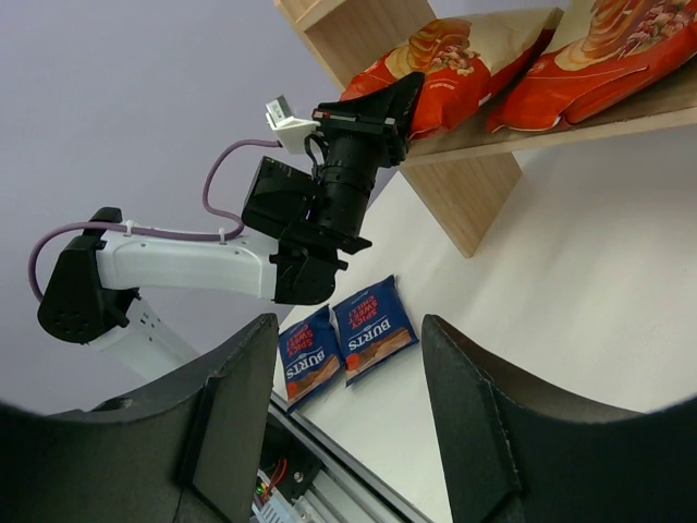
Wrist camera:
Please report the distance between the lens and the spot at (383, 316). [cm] 70.0 cm
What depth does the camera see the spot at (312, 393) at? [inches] 27.7 in
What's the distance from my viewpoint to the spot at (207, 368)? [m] 0.094 m
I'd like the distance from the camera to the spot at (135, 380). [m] 0.832 m
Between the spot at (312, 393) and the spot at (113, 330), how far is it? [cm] 35.6 cm
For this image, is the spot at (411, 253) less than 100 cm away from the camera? yes
